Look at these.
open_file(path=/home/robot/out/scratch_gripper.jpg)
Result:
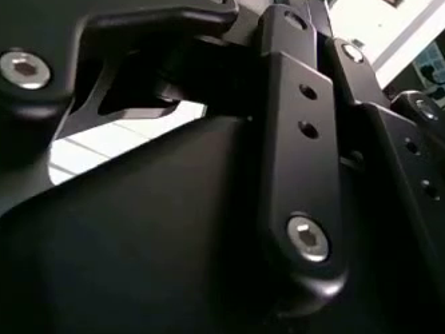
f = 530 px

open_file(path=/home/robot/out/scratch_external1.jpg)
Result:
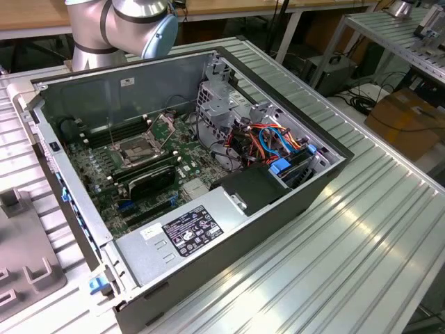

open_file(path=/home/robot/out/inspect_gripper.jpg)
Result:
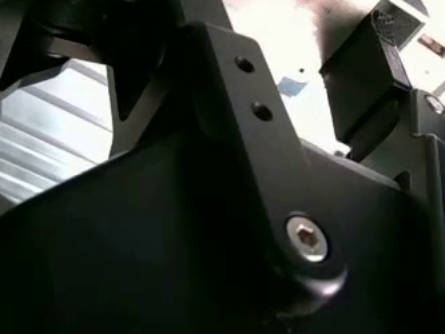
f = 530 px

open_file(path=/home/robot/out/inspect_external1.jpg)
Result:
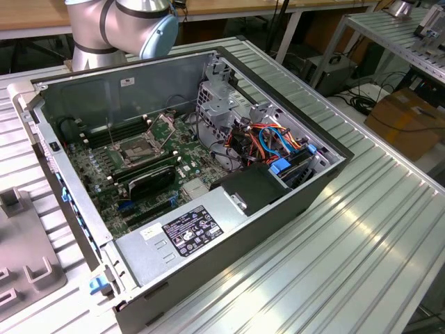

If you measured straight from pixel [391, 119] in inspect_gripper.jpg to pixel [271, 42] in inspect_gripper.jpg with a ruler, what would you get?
1.7 inches.
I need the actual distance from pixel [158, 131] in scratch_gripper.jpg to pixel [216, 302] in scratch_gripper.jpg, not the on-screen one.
14.7 inches.
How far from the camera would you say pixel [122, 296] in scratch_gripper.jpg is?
2.5 inches.
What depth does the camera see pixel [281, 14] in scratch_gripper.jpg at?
4.9 inches.
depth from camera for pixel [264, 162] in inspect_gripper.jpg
3.0 inches.
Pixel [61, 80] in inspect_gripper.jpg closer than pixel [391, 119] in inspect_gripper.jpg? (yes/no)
No.
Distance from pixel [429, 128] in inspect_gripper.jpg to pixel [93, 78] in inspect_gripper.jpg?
13.0 inches.
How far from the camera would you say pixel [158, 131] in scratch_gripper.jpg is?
17.2 inches.
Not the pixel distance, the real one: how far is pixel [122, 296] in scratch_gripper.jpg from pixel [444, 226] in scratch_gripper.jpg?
2.2 inches.
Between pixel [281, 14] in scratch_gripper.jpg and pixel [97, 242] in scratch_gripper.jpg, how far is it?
3.1 inches.
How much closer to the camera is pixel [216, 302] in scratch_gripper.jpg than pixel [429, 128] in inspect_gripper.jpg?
1.9 inches.
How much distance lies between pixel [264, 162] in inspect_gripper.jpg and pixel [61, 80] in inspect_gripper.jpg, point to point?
14.3 inches.
